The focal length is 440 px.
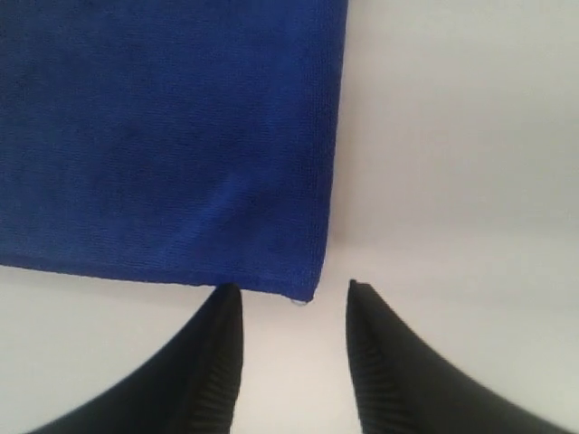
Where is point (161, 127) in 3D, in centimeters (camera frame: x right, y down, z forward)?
(-5.4, -3.0, 19.2)

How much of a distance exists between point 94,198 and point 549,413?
18.0 cm

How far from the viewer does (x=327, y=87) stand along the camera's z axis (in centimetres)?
18.2

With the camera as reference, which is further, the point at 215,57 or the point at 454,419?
the point at 215,57

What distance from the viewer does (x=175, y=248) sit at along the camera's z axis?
7.34 inches

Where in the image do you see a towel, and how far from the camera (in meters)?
(173, 136), 0.191 meters

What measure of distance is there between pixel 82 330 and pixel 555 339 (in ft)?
0.667

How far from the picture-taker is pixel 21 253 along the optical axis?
189mm

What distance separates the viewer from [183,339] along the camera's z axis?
0.289 feet

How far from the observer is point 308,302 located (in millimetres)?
177

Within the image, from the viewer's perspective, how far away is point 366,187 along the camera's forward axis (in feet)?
0.630

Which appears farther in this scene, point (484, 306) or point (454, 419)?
point (484, 306)

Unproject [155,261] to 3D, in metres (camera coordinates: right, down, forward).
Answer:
(-0.056, 0.027, 0.187)

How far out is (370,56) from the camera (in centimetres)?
19.4

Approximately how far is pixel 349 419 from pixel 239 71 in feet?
0.507

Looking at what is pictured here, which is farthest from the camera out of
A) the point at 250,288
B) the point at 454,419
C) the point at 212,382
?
the point at 250,288

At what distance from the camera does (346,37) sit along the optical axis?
19.6 cm

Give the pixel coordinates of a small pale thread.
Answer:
(298, 303)
